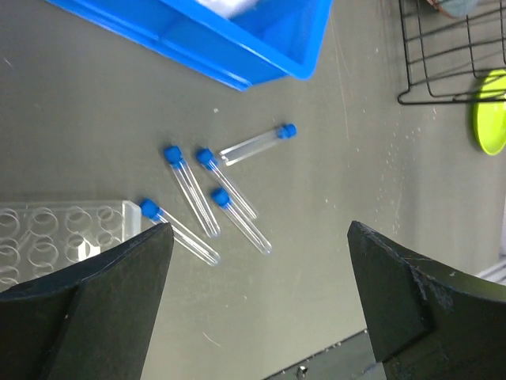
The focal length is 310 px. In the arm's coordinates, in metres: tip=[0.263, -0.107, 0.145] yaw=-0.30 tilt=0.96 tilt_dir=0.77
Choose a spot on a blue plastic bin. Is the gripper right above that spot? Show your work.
Blue plastic bin: at (269, 32)
Where the gripper would land: (172, 203)
Offset right in the image ≈ 0.075 m
Offset up in the image ≈ 0.144 m
Image right, in the arm's axes = (cos(yaw), sin(yaw)) = (cos(-0.30), sin(-0.30)) = (0.955, -0.296)
Image up, in the arm's axes = (-sin(yaw), cos(yaw)) = (0.296, 0.955)
Move = offset right × image right + offset up × image up = 0.075 × (0.955, -0.296) + 0.144 × (0.296, 0.955) = (0.114, 0.115) m
Goal = tip + move = (0.263, -0.107) + (0.114, 0.115) = (0.377, 0.008) m
Distance to move = √(0.114² + 0.115²) = 0.162 m
Lined up (within 0.02 m)? 0.162 ≥ 0.02, so no
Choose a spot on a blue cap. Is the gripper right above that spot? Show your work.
Blue cap: at (287, 131)
Where the gripper would land: (172, 203)
Offset right in the image ≈ 0.113 m
Offset up in the image ≈ 0.065 m
Image right, in the arm's axes = (cos(yaw), sin(yaw)) = (cos(-0.30), sin(-0.30)) = (0.955, -0.296)
Image up, in the arm's axes = (-sin(yaw), cos(yaw)) = (0.296, 0.955)
Move = offset right × image right + offset up × image up = 0.113 × (0.955, -0.296) + 0.065 × (0.296, 0.955) = (0.127, 0.029) m
Goal = tip + move = (0.263, -0.107) + (0.127, 0.029) = (0.390, -0.078) m
Distance to move = √(0.127² + 0.029²) = 0.130 m
Lined up (within 0.02 m)? 0.130 ≥ 0.02, so no
